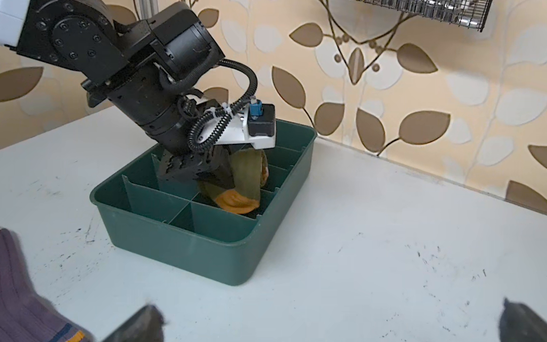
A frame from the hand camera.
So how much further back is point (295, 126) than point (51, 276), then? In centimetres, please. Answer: 14.4 cm
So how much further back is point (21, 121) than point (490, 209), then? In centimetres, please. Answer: 24.7 cm
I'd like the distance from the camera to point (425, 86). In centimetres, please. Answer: 62.6 cm
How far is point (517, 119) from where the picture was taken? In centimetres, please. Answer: 55.4 cm
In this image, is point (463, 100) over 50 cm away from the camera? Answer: Yes
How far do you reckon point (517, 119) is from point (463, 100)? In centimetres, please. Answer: 10.1 cm
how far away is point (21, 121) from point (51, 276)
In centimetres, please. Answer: 46.7 cm
